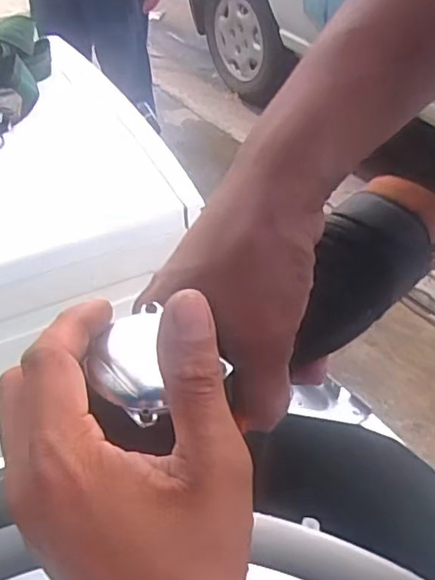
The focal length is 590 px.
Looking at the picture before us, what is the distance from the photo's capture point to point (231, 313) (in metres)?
0.241

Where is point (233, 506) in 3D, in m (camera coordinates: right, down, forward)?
(0.005, 0.074, 0.195)

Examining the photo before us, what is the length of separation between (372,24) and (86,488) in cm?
21.4

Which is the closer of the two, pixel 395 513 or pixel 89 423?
pixel 89 423

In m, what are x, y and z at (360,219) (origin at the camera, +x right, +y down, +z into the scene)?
(0.069, -0.034, 0.300)

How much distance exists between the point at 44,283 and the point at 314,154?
1.487 feet

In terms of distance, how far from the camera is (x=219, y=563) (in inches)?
7.48

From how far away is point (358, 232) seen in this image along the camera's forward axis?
0.959 ft

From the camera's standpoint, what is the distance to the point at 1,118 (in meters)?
0.813

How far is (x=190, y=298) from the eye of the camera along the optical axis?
206mm

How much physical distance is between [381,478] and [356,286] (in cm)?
17.7

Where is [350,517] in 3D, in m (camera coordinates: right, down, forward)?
(0.091, 0.157, 0.402)

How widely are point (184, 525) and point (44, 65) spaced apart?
0.896m

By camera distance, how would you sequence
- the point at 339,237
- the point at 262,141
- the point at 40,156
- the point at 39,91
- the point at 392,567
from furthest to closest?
the point at 39,91
the point at 40,156
the point at 392,567
the point at 339,237
the point at 262,141

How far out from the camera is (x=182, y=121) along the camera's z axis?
2588 mm

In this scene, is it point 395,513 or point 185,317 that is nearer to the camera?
point 185,317

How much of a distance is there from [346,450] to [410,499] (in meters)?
0.052

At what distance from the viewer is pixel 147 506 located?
0.189 m

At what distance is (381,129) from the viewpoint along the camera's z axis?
10.96 inches

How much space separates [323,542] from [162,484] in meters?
0.237

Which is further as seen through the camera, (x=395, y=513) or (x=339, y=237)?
(x=395, y=513)

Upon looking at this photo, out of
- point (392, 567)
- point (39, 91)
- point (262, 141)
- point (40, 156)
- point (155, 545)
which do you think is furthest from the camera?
point (39, 91)

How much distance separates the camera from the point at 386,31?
0.837ft
